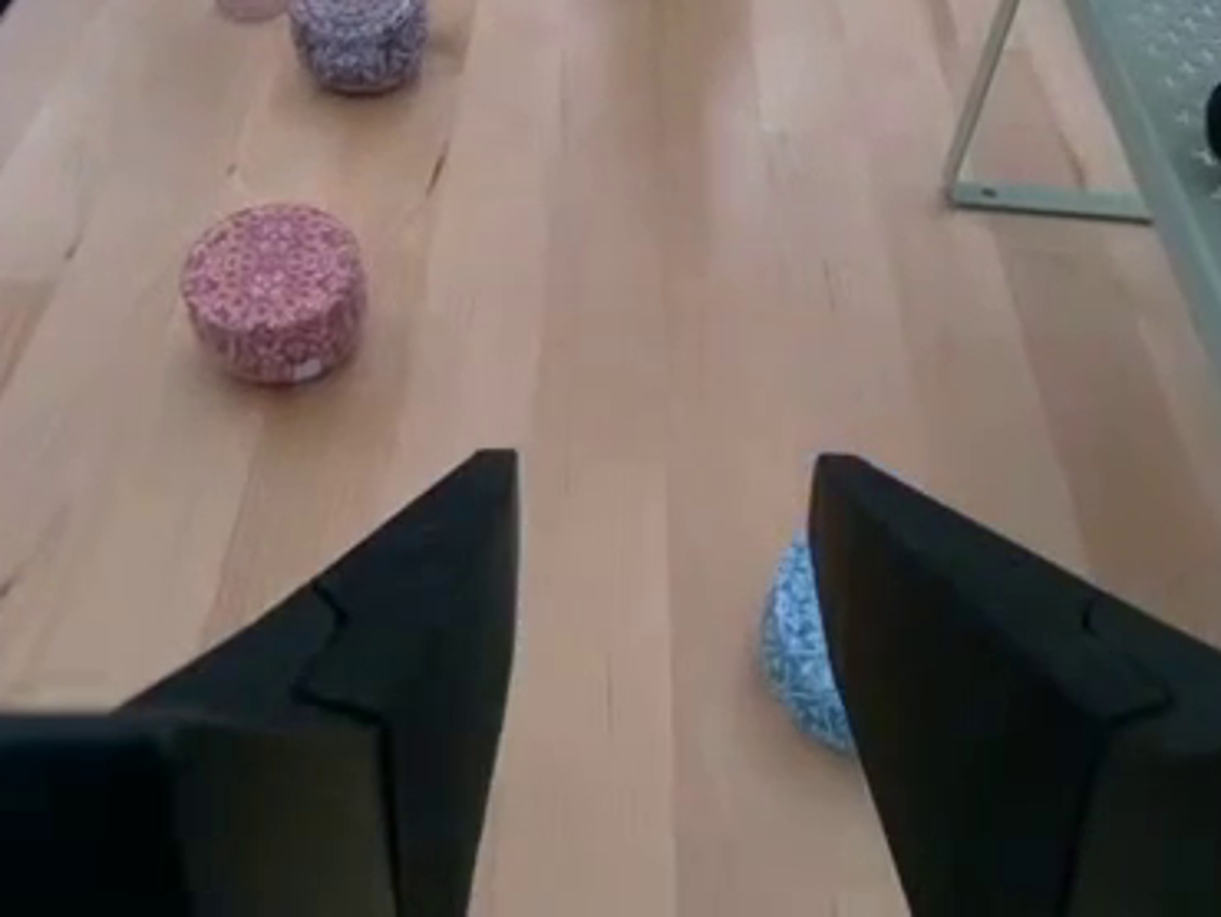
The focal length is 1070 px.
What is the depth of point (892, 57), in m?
0.540
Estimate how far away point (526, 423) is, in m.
0.380
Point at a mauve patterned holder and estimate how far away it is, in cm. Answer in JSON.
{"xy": [275, 285], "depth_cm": 36.5}
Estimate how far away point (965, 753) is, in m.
0.073
